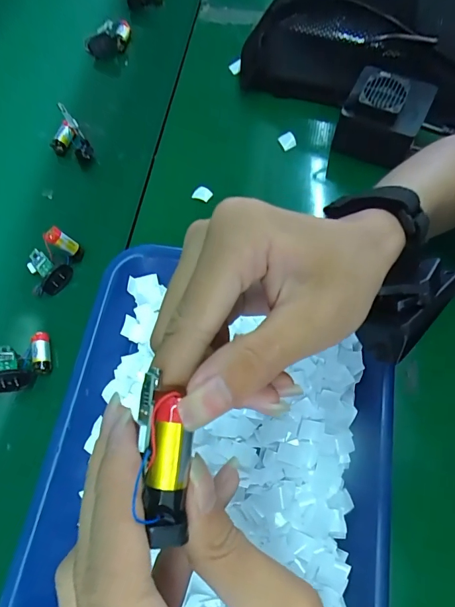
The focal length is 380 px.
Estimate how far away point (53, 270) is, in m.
0.35
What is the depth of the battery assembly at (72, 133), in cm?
41.4
